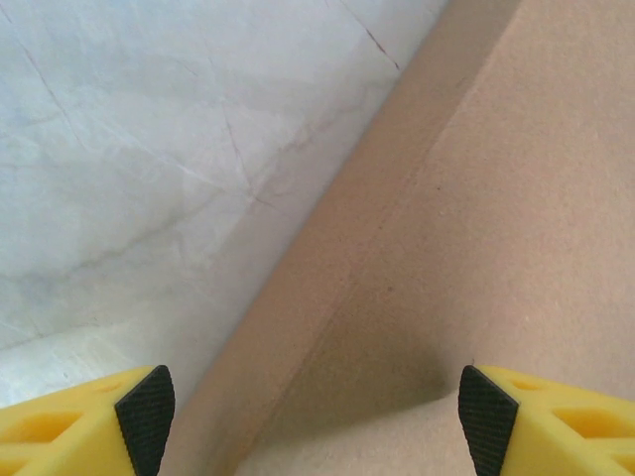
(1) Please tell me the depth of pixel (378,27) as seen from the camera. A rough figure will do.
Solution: roughly 13 centimetres
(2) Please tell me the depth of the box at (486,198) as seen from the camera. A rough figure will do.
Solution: roughly 10 centimetres
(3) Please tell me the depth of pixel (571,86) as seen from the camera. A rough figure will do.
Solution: roughly 10 centimetres
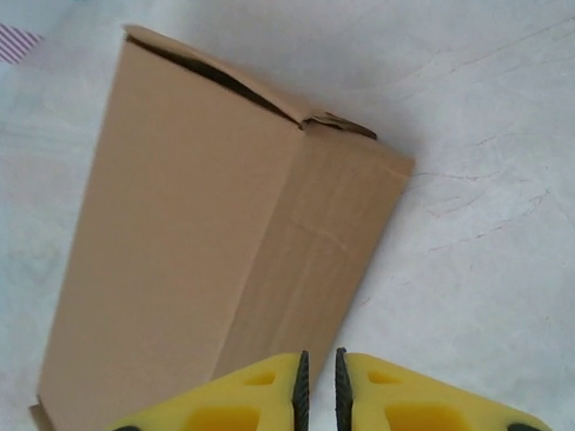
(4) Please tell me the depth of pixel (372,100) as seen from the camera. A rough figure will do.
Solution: roughly 22 centimetres
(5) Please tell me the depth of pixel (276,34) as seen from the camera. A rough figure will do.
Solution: roughly 27 centimetres
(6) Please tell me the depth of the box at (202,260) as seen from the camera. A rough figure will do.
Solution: roughly 22 centimetres
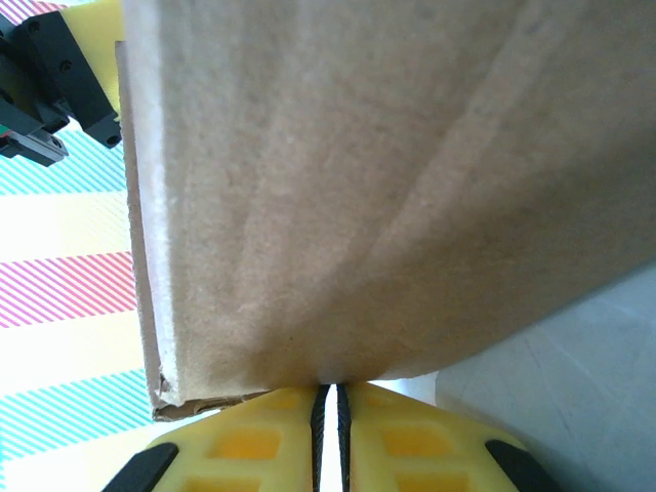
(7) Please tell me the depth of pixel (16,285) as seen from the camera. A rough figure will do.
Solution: roughly 53 centimetres
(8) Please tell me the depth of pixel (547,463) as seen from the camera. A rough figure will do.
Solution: roughly 6 centimetres
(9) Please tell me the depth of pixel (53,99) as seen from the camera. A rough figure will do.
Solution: roughly 18 centimetres
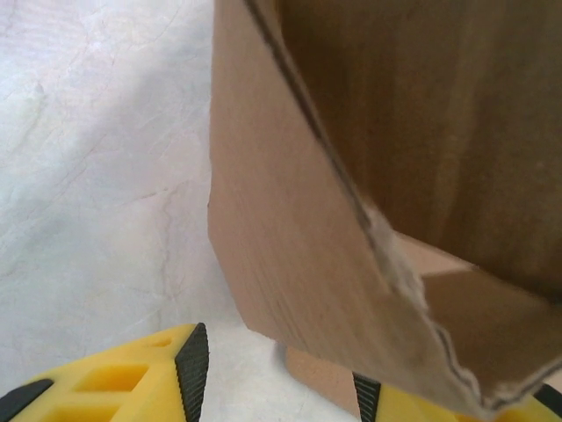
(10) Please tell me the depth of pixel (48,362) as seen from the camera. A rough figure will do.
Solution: roughly 18 centimetres
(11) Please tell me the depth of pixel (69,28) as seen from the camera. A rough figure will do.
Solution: roughly 29 centimetres
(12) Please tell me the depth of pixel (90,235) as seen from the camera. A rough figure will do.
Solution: roughly 21 centimetres
